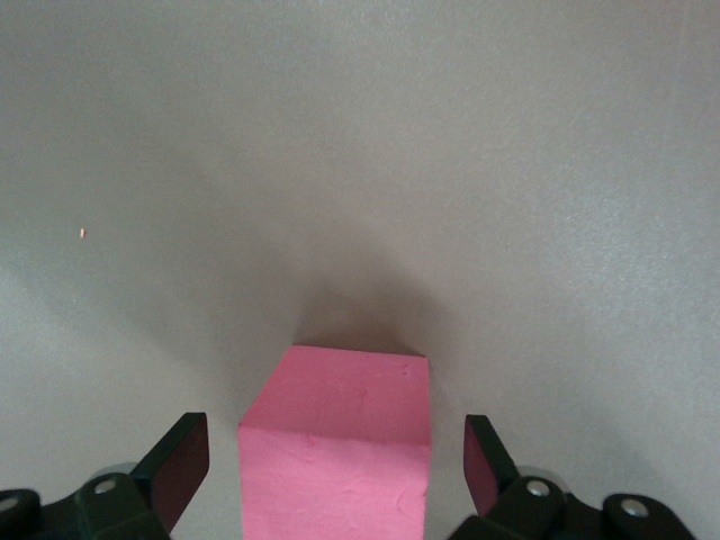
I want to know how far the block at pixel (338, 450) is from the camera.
About 131 mm
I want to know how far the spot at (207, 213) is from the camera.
About 178 mm
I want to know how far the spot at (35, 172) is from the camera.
About 183 mm
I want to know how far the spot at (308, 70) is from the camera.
About 160 mm
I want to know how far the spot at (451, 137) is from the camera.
About 160 mm
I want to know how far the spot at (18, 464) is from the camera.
About 226 mm
